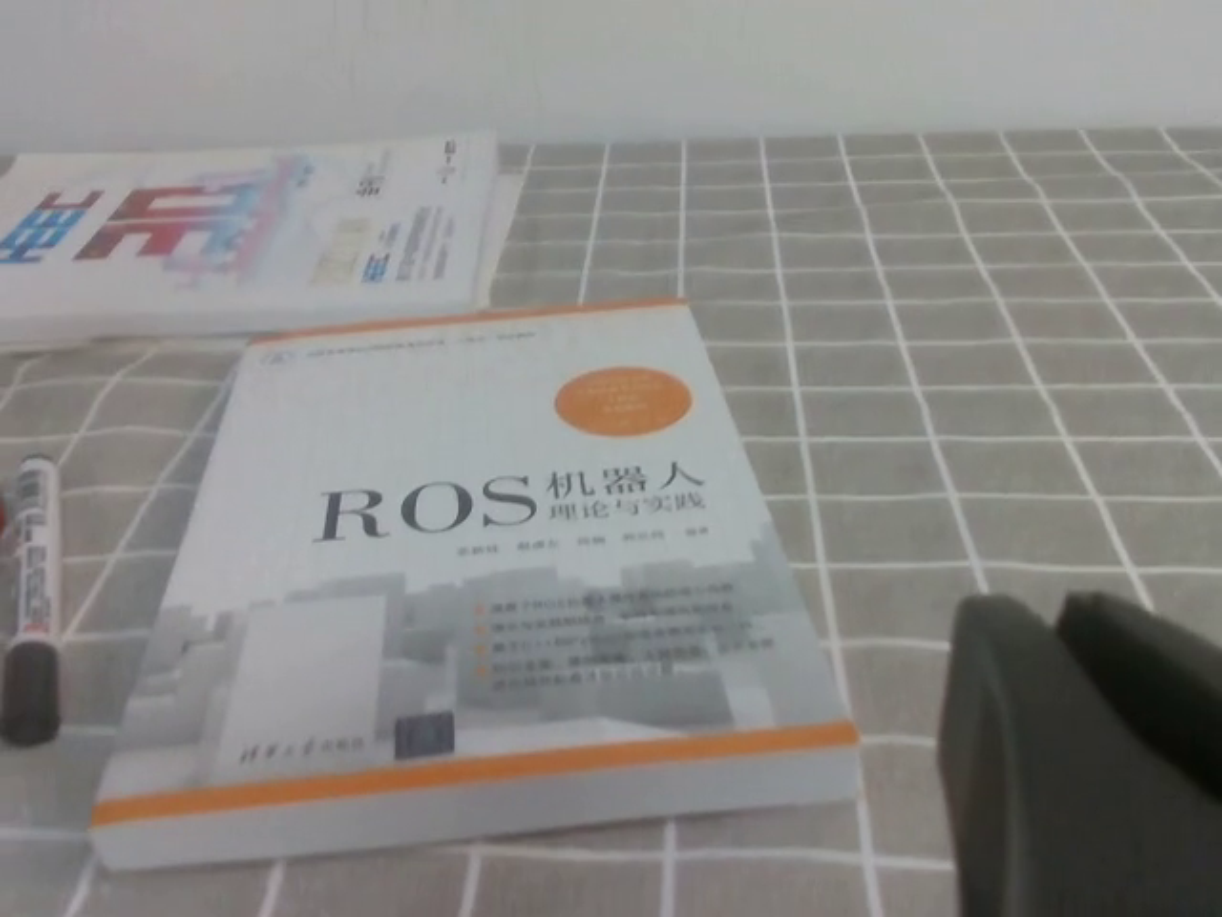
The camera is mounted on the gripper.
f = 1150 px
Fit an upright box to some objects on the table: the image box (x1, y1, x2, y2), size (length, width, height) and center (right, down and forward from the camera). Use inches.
- white ROS book: [92, 300, 859, 869]; [9.8, 7.3, 0.9]; [-1.8, 0.8, 15.2] in

